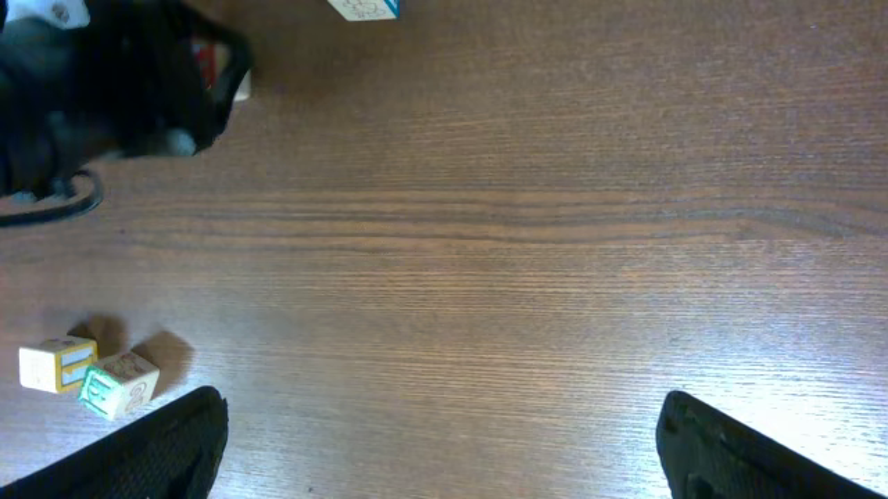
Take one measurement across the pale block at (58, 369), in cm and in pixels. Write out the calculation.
Physical size ~ 3.7 cm
Endpoints: (58, 338), (58, 392)
Size in pixels = 392 - 338 = 54 px
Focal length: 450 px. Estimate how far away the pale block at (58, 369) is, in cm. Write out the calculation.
Depth = focal length * physical size / size in pixels = 450 * 3.7 / 54 = 30.8 cm
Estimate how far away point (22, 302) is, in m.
0.339
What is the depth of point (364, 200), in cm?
27.6
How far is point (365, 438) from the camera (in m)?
0.286
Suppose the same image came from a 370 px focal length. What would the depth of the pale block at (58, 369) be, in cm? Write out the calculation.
Depth = focal length * physical size / size in pixels = 370 * 3.7 / 54 = 25.4 cm
